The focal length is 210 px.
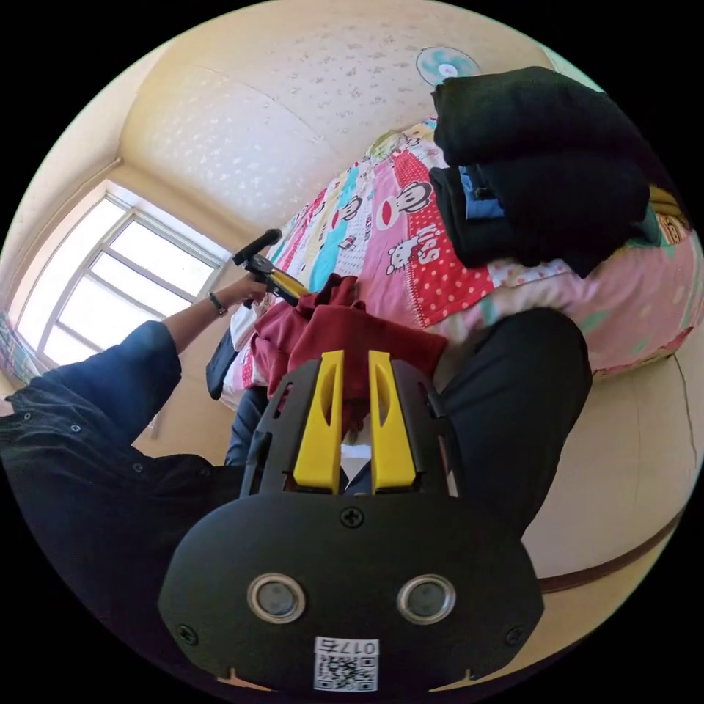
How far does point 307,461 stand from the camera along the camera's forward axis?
0.06 m

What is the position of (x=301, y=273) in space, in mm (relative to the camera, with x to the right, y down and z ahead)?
(-156, -262, 589)

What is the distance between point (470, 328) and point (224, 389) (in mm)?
868

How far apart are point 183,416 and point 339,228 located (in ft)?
4.84

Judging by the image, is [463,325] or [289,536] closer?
[289,536]

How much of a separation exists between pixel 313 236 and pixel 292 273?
0.19 metres

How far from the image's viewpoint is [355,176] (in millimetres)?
826

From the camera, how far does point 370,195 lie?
542 millimetres

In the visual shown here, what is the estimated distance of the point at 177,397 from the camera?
109.8 cm

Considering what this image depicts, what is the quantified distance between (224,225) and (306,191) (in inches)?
33.27

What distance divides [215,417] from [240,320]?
93.4 cm

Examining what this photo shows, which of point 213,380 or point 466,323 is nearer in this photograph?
point 466,323

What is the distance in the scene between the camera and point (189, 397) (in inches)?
45.41

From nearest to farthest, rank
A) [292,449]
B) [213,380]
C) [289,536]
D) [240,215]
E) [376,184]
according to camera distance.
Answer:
[289,536] → [292,449] → [376,184] → [213,380] → [240,215]

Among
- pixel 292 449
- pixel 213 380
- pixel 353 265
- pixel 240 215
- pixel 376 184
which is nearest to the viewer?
pixel 292 449

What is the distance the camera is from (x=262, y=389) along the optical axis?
1.694 ft

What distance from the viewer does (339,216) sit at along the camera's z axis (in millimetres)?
625

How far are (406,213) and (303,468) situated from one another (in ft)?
1.47

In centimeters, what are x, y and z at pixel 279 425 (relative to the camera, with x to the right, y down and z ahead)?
(-2.8, 2.6, 7.5)

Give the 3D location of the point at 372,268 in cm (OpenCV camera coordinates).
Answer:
(3.2, -15.0, 32.5)

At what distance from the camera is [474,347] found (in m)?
0.22

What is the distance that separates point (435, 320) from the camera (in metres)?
0.23
